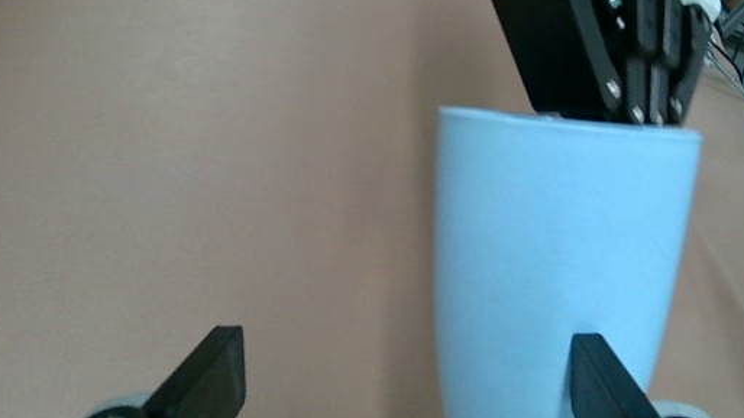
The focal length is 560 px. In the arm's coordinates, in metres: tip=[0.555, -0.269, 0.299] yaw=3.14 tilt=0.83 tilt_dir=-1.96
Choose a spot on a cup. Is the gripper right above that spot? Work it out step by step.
Cup: at (558, 295)
Where the gripper would land: below the picture
Offset right in the picture ≈ 0.027 m
Offset up in the picture ≈ 0.003 m
Picture right, in the arm's axes = (cos(yaw), sin(yaw)) = (cos(3.14), sin(3.14)) = (-1.000, 0.002)
Picture up, in the arm's axes = (-sin(yaw), cos(yaw)) = (-0.002, -1.000)
Move = offset right · picture right + offset up · picture up = 0.027 · (-1.000, 0.002) + 0.003 · (-0.002, -1.000) = (-0.027, -0.003) m
Target = tip + move = (0.555, -0.269) + (-0.027, -0.003) = (0.528, -0.272) m
Length of the move = √((-0.027)² + (-0.003)²) = 0.027 m
Lined up (within 0.02 m)? 0.027 ≥ 0.02, so no
